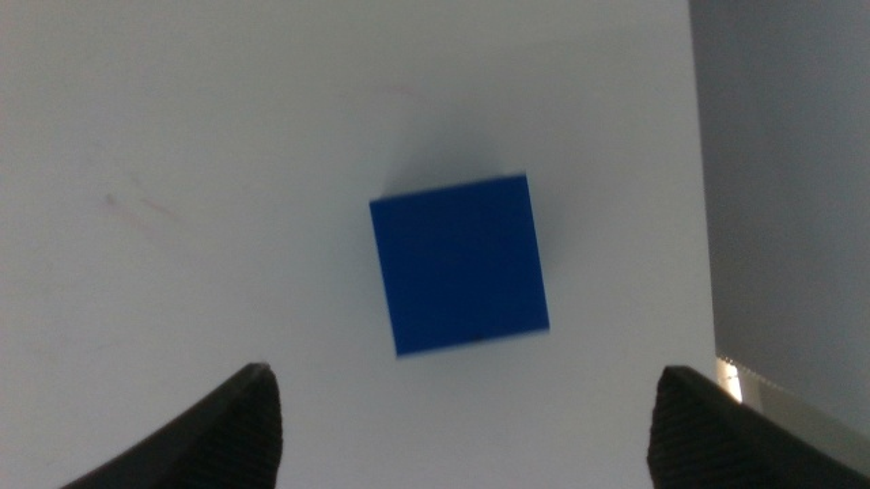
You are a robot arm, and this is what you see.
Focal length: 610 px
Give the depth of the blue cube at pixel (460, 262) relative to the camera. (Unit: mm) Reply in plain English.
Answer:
Looking through the camera, the blue cube at pixel (460, 262) is about 188 millimetres away.
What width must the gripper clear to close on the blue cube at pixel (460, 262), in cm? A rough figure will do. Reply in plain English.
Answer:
The real width of the blue cube at pixel (460, 262) is roughly 5 centimetres.
